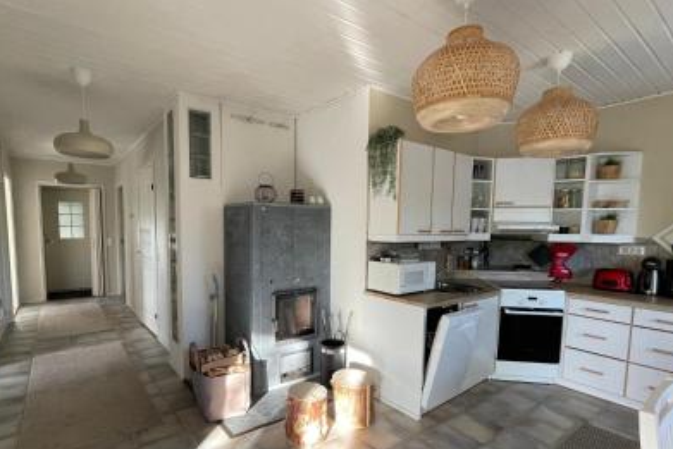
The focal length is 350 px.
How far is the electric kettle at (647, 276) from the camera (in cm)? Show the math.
Edge pixels: (651, 256), (647, 295)
Actual span ≈ 32.5 cm
Span in the image = √((651 - 647)² + (295 - 256)²) = 39 px
Distance from the camera = focal length · actual span / span in the image = 350 · 32.5 / 39 = 291.7 cm
